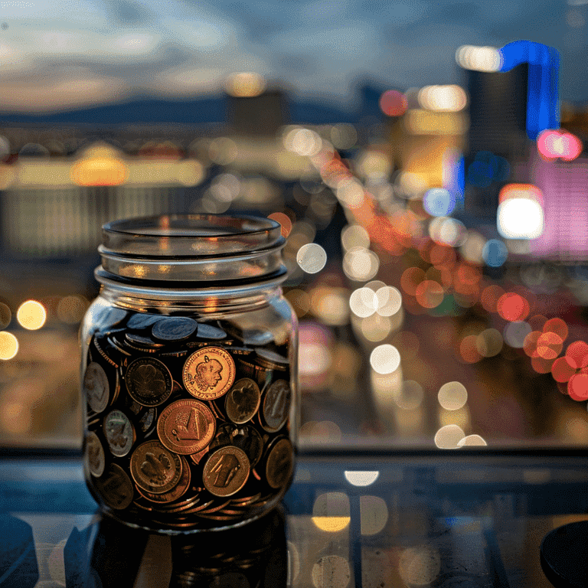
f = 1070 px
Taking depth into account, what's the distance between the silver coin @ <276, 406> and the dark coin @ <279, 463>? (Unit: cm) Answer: 2.6 cm
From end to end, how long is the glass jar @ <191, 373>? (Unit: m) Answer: 0.123 m
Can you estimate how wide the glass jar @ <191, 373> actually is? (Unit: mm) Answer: 83 mm
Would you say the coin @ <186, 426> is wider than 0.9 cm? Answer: Yep
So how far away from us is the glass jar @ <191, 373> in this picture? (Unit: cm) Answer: 39.8 cm
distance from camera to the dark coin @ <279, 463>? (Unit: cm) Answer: 42.9 cm
